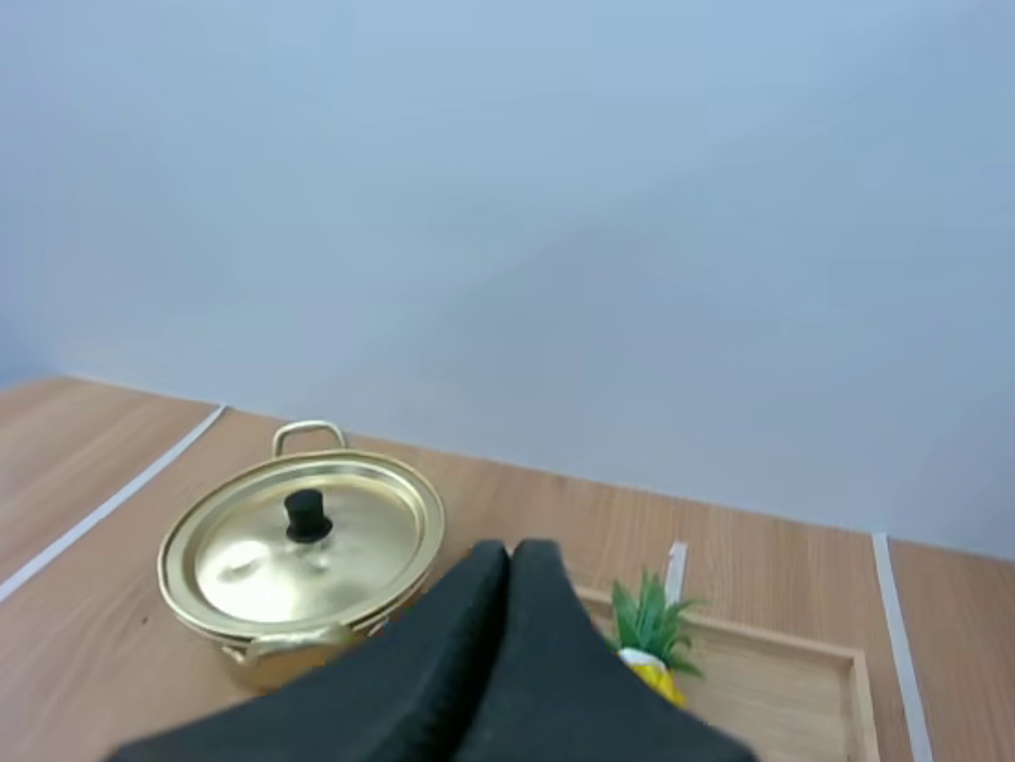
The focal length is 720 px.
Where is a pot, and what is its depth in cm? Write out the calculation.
Position in the image: (288, 565)
Edge pixels: (209, 639), (402, 461)
Size in the image = √((402 - 209)² + (639 - 461)²) = 263 px
Real size ≈ 17.1 cm
Depth = focal length · real size / size in the image = 720 · 17.1 / 263 = 46.8 cm
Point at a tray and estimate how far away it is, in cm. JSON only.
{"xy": [788, 694], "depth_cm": 45.4}
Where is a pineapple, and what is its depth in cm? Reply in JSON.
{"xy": [650, 633], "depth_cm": 42.7}
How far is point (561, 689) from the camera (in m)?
0.070
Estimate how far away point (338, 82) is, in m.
0.507
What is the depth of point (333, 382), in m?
0.652
